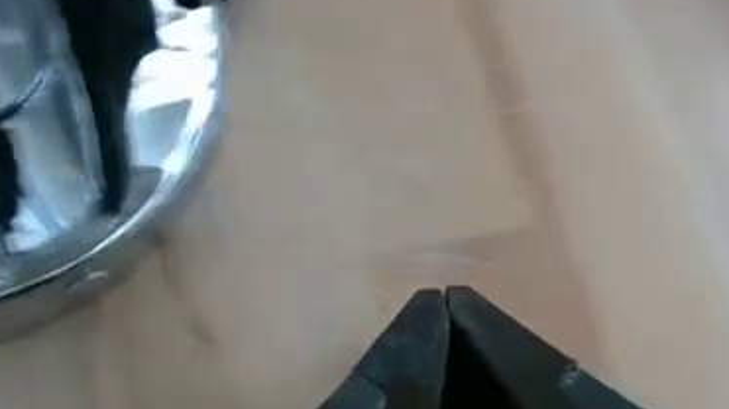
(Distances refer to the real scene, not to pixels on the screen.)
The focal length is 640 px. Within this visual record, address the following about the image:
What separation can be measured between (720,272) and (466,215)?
0.06 metres

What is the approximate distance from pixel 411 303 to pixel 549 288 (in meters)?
0.05

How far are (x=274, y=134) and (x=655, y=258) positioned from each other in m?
0.09

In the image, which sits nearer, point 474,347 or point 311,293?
point 474,347

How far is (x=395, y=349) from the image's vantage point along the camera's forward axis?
79 millimetres

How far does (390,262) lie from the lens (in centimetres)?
12.7

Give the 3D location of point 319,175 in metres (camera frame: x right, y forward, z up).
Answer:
(-0.009, 0.130, 0.006)

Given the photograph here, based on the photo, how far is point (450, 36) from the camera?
0.503 feet

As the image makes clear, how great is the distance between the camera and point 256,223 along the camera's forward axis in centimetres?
12.3

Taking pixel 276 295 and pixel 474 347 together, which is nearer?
pixel 474 347

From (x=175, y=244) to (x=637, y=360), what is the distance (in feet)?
0.32

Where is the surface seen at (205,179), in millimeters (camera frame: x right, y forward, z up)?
(-30, 124, 5)

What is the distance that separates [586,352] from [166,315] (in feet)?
0.27

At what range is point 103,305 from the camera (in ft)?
0.36

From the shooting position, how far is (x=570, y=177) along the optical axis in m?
0.14

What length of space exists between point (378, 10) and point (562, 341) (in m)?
0.09

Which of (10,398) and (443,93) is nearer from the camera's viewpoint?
(10,398)

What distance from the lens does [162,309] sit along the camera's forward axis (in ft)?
0.37

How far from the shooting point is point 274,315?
0.12 meters

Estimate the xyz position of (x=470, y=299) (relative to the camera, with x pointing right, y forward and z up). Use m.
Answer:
(0.016, 0.096, -0.015)

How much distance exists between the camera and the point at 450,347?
83 millimetres
